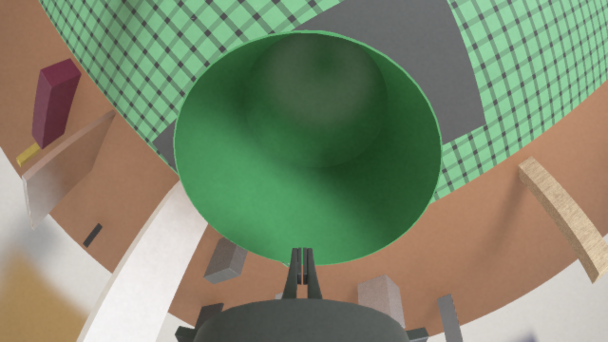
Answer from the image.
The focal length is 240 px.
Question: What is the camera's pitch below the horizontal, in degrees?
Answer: 56

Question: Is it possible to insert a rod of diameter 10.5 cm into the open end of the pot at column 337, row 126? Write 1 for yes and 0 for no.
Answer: 1

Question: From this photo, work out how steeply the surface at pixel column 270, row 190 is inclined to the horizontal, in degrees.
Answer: 90

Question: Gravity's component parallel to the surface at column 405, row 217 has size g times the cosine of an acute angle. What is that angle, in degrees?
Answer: 0

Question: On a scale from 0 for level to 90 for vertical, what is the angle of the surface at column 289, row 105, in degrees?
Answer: 0

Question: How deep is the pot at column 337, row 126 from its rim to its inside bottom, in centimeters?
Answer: 17.9

